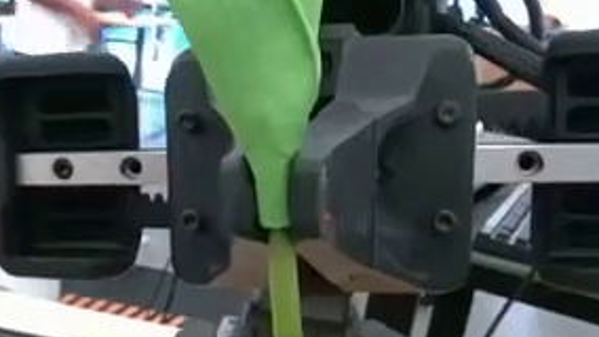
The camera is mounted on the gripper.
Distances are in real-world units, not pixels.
dist the spot at pixel (382, 287) to the spot at pixel (207, 9):
0.081 metres.
line length the spot at pixel (245, 13) to the spot at pixel (169, 188):
0.082 metres.
the spot at pixel (245, 13) or the spot at pixel (100, 186) farther away:
The spot at pixel (100, 186).
nearer to lens (the spot at pixel (207, 9) / the spot at pixel (378, 91)):
The spot at pixel (207, 9).
